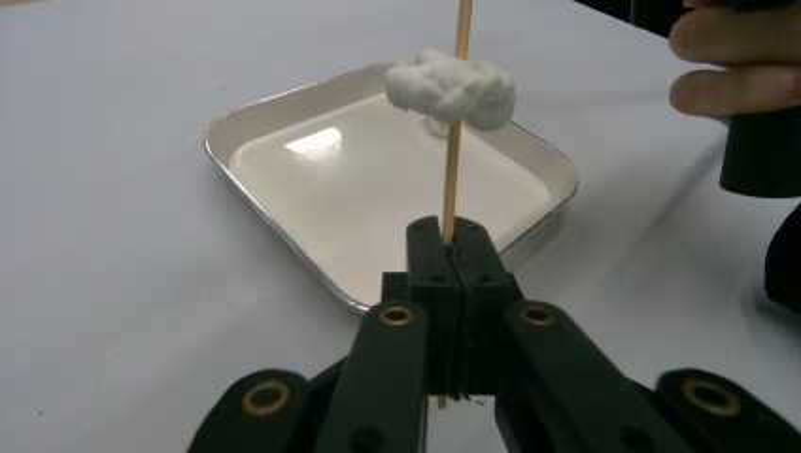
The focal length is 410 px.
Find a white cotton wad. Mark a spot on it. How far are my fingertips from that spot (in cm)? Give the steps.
Where the fingertips would meet: pixel (435, 253), depth ≈ 11.4 cm
White cotton wad: pixel (446, 87), depth ≈ 9.3 cm
Forward = object depth - fingertip depth = 9.3 - 11.4 = -2.1 cm
Right of the fingertips ≈ 0.1 cm
Down from the fingertips ≈ -3.9 cm
Distance = sqrt(forward^2 + right^2 + down^2) = sqrt((-2.1)^2 + 0.1^2 + (-3.9)^2) = 4.4 cm
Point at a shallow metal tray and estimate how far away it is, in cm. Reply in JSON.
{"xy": [331, 159], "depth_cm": 22.1}
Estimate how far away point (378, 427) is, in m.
0.049
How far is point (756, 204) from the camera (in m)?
0.245
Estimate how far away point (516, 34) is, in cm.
38.4
